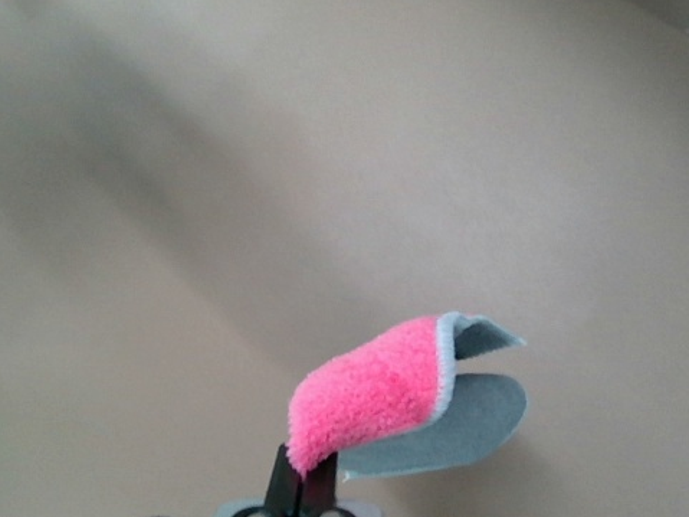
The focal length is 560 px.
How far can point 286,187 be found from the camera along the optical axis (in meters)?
0.586

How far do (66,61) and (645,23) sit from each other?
25.69 inches

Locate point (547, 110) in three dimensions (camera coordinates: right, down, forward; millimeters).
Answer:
(192, -140, 529)

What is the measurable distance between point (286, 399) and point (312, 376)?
399mm

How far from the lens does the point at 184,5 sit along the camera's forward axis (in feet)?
2.188

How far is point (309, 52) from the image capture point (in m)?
0.609

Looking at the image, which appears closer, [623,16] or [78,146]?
[623,16]

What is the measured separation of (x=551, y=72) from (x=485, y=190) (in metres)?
0.131

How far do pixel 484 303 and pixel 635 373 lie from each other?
139 millimetres

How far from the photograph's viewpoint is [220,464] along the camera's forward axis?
1.799 ft

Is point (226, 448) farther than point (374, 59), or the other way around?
point (374, 59)

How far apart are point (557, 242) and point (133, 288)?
44.2 centimetres

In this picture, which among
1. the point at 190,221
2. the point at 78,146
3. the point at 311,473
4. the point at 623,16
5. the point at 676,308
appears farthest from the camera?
the point at 78,146

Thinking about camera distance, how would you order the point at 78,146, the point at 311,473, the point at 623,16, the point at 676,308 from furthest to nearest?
the point at 78,146 → the point at 623,16 → the point at 676,308 → the point at 311,473

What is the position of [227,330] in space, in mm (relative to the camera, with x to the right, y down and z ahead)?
(-120, 75, 573)

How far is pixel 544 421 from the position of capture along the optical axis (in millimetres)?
478

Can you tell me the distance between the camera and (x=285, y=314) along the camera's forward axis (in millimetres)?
559

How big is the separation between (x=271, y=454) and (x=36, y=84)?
54.5 centimetres

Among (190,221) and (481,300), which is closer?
(481,300)

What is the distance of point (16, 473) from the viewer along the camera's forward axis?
1.995 feet

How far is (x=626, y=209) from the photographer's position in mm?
494

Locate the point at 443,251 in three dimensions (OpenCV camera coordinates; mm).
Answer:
(94, -6, 530)

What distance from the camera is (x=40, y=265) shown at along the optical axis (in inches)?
25.65
